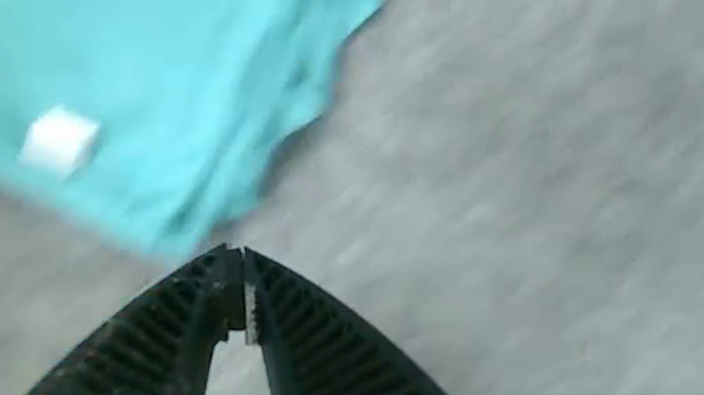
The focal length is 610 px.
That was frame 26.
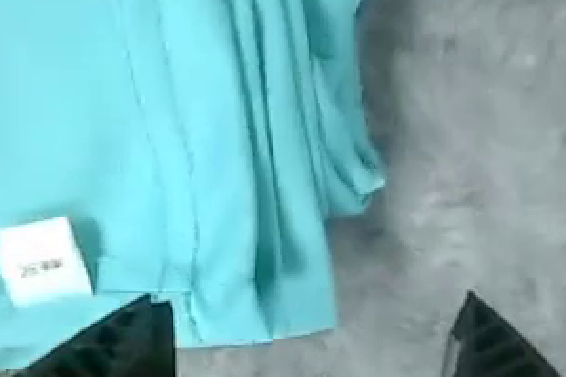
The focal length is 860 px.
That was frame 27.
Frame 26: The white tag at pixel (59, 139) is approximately 22 millimetres in width.
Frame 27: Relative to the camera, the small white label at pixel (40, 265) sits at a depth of 177 millimetres.
